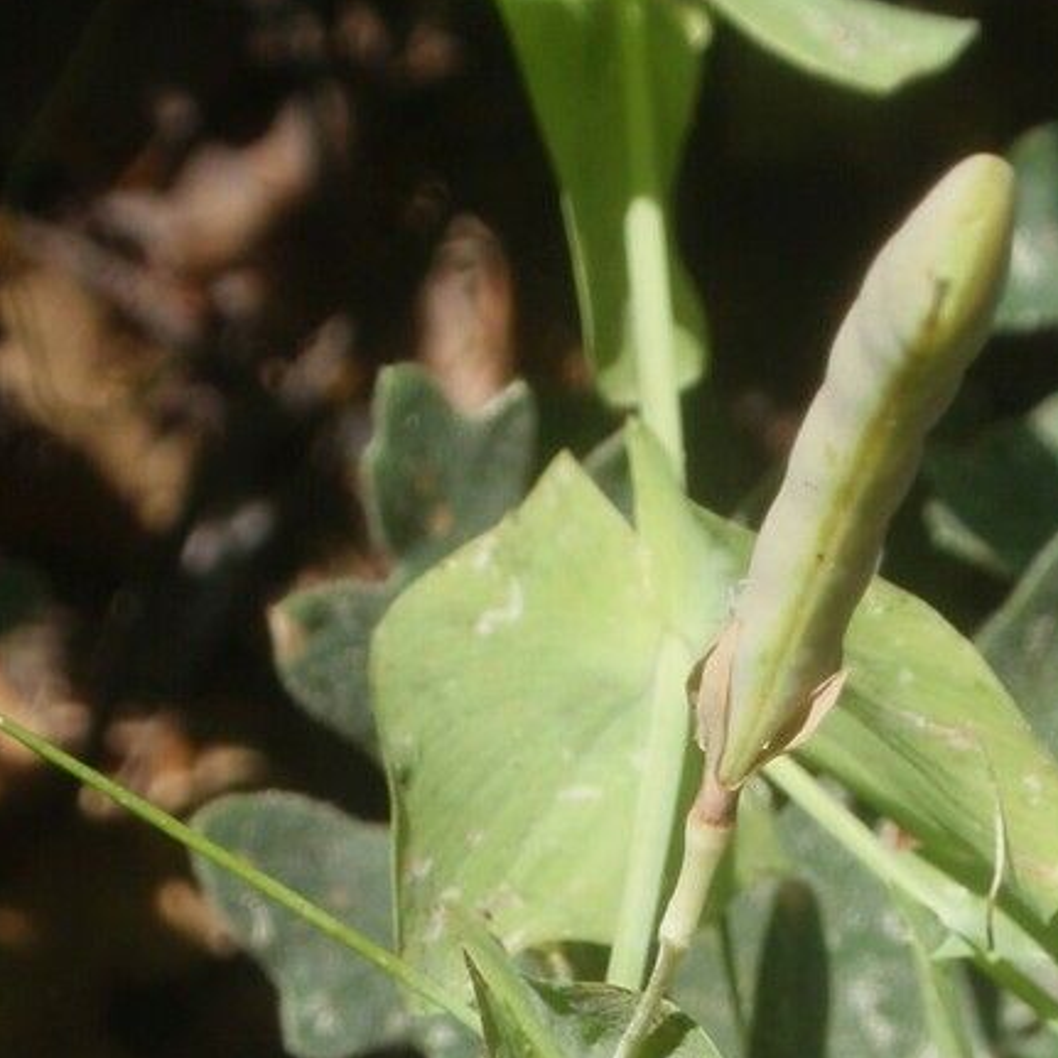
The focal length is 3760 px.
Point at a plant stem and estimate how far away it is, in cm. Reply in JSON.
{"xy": [1037, 992], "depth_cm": 16.7}
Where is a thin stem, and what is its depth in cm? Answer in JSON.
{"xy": [649, 234], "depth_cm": 18.9}
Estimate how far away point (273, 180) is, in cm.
25.4
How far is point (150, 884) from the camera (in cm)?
24.6
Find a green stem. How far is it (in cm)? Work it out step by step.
Pixel: (651, 818)
Endpoints: (627, 985), (678, 641)
Size in pixels = √((678 − 627)² + (985 − 641)²) = 348 px
True size ≈ 1.5 cm
Distance = focal length × true size ÷ size in pixels = 3760 × 1.5 ÷ 348 = 16.2 cm
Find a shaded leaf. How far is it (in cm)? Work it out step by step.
Pixel: (521, 722)
Endpoints: (457, 978), (560, 457)
Size in pixels = √((560 − 457)² + (978 − 457)²) = 531 px
True size ≈ 2.4 cm
Distance = focal length × true size ÷ size in pixels = 3760 × 2.4 ÷ 531 = 17.0 cm
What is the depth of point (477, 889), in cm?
17.1
